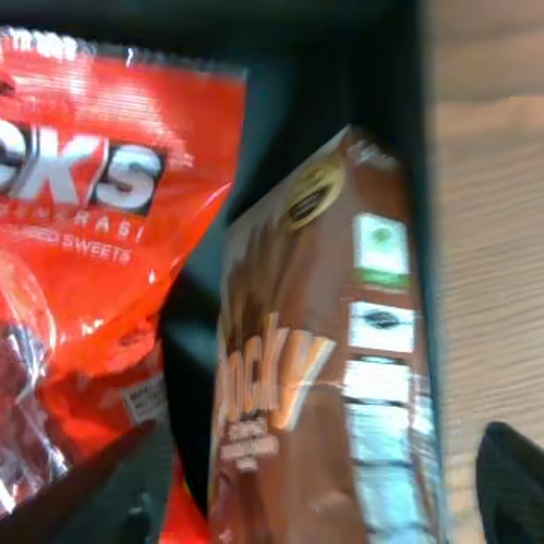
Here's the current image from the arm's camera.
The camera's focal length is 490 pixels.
* **fingertip centering move for the snack bag seen at (35,150):** Left: 7 centimeters, up: 5 centimeters
* **end effector to the brown snack box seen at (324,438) axial:** 2 centimeters
